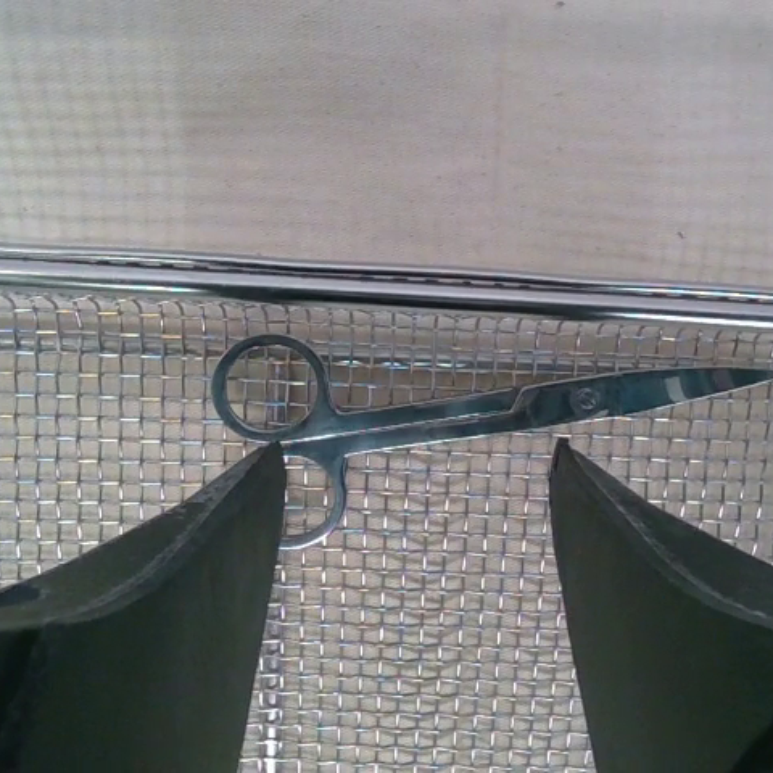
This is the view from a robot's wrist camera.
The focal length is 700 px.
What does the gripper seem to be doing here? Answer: Reaching to pick up scissors
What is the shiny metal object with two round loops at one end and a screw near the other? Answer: A pair of scissors
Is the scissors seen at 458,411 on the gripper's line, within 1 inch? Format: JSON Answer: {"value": true}
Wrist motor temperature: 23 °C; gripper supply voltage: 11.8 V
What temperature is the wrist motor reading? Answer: The wrist motor is reading 23 °C.
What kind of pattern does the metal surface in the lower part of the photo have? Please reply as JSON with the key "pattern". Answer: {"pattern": "woven wire grid"}
